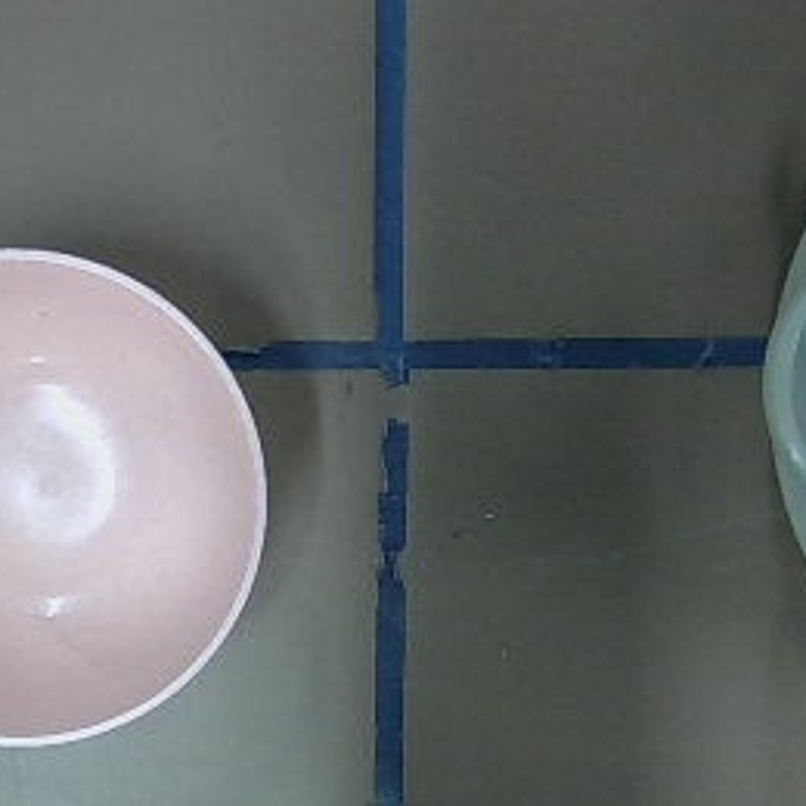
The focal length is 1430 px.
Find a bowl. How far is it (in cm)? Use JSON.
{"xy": [17, 488], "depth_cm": 48.9}
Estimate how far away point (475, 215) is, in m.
0.48
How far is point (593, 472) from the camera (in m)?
0.49
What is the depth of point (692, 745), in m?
0.49
